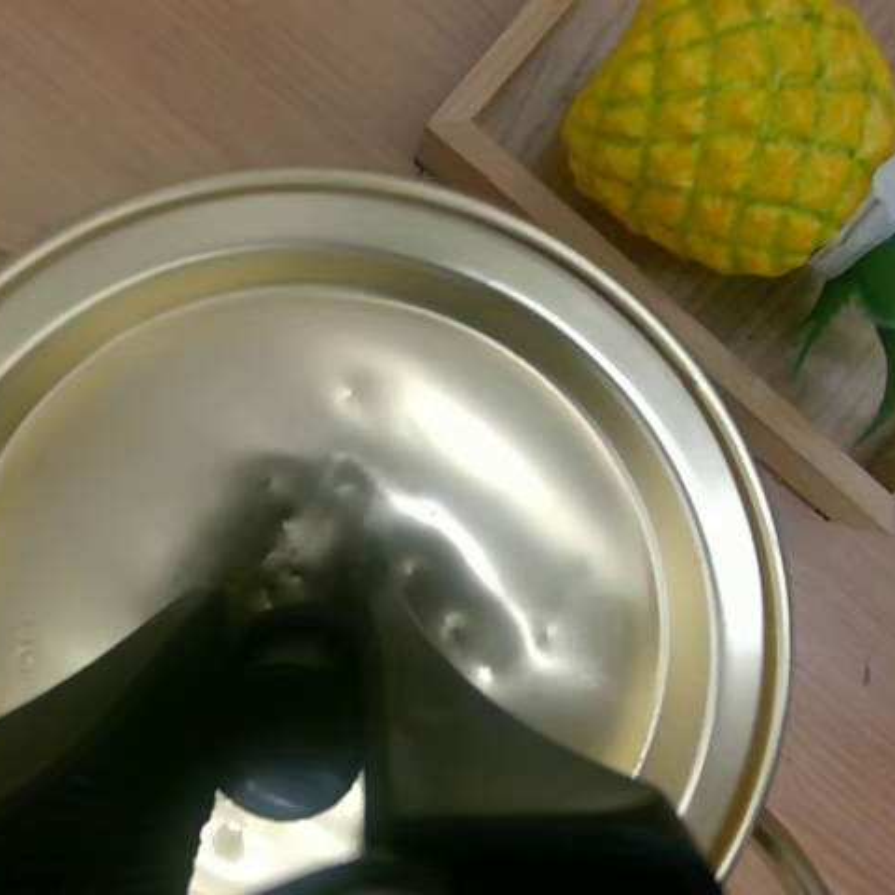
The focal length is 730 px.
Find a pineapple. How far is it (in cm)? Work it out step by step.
Position in the image: (733, 129)
Endpoints: (623, 40), (862, 202)
Apparent size = √((862 - 623)² + (202 - 40)²) = 289 px
Actual size ≈ 6.0 cm
Distance = focal length · actual size / apparent size = 730 · 6.0 / 289 = 15.2 cm
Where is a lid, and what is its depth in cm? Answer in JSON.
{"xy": [224, 325], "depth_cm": 12.9}
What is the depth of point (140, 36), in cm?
19.4
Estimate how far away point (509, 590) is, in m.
0.134
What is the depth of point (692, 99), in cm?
14.2
